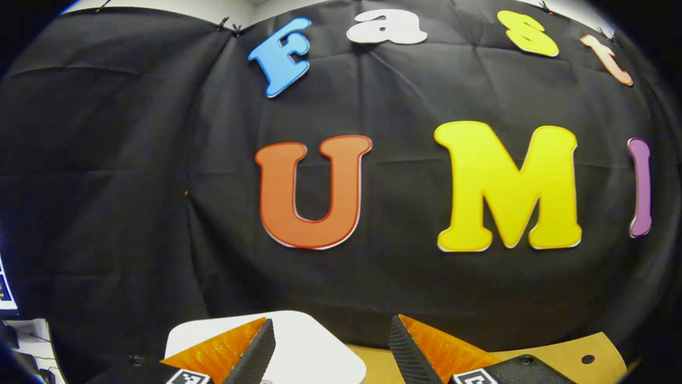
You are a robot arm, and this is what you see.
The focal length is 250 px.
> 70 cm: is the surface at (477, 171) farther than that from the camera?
no
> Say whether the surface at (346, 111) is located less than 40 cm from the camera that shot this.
no
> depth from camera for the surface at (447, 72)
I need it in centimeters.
Roughly 48.9 cm.
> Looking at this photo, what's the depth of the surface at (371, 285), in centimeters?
Somewhere near 49.2 cm.
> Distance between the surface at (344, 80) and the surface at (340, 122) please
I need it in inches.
My estimate is 5.8 in.
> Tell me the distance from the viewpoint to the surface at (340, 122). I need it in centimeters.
Maybe 57.9 cm.
